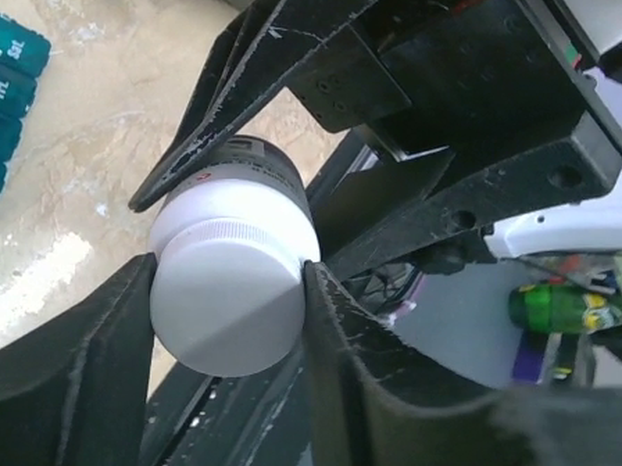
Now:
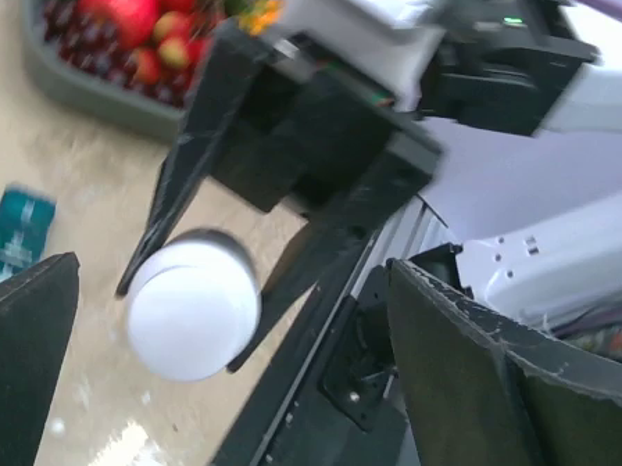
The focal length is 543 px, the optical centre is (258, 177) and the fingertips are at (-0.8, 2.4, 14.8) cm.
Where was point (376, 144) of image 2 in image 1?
[537, 115]
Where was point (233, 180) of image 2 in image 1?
[302, 85]
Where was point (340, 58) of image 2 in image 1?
out of view
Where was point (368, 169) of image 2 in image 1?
[523, 152]
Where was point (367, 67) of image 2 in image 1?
[569, 0]
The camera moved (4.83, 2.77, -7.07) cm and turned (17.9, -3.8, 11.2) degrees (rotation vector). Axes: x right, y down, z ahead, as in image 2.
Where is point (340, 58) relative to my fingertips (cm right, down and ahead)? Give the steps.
Match in image 1: out of view, so can't triangulate
Depth ≈ 21.5 cm
Right of the camera = (x - centre x) × depth / focal length = (340 - 258) × 21.5 / 543 = 3.2 cm
Down from the camera = (y - centre y) × depth / focal length = (58 - 177) × 21.5 / 543 = -4.7 cm
From the fingertips = (right, down, depth) - fingertips = (3.2, -4.7, 21.5) - (-0.8, 2.4, 14.8) = (4.0, -7.1, 6.7) cm
Between the fingers? no
